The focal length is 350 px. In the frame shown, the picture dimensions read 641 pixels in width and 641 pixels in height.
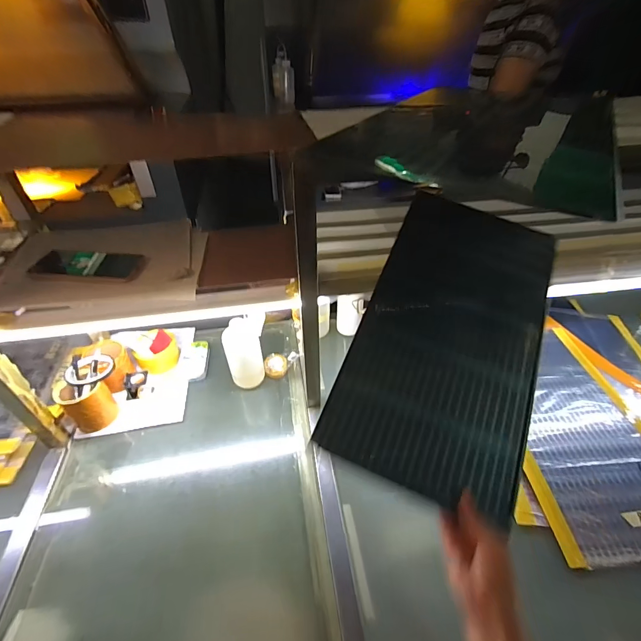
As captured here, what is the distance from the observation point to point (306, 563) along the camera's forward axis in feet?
1.810

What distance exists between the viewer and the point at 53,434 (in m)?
0.665

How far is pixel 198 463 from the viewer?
2.199 feet

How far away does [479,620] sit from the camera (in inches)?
13.88

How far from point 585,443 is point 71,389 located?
103.0 centimetres

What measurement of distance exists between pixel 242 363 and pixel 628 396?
33.37 inches

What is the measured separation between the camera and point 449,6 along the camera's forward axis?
1929 mm

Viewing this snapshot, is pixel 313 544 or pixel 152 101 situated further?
pixel 152 101

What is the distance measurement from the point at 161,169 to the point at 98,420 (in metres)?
1.148

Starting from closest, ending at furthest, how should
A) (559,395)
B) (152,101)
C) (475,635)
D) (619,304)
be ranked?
(475,635) < (559,395) < (619,304) < (152,101)

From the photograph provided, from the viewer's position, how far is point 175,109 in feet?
6.933

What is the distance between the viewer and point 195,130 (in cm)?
237.3

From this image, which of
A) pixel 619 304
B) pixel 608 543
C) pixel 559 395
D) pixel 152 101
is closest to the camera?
pixel 608 543

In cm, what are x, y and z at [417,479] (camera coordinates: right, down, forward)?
(11.6, 19.0, 42.1)

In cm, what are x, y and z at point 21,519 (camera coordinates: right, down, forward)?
(-51.0, 34.0, 60.4)

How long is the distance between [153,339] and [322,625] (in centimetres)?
67.1

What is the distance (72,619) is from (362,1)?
2.898 metres

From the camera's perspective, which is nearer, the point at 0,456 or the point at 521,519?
the point at 521,519

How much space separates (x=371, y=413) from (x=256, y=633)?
0.366 meters

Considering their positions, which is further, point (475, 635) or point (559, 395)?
point (559, 395)

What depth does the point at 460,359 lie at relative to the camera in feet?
1.640

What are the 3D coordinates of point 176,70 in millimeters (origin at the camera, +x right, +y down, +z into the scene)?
(-782, -1355, 1924)

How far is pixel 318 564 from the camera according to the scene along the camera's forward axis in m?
0.548
